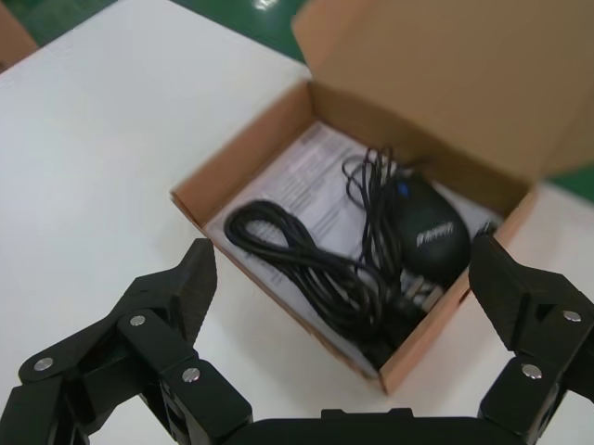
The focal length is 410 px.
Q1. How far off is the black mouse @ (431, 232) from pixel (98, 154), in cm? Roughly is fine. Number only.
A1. 42

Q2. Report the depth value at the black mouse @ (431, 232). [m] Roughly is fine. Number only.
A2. 0.30

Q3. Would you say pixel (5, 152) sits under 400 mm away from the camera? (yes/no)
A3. No.

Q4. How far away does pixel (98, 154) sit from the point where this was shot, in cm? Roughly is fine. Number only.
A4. 52

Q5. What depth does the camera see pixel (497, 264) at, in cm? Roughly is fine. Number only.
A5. 12

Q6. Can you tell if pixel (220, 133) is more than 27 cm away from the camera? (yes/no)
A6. Yes.

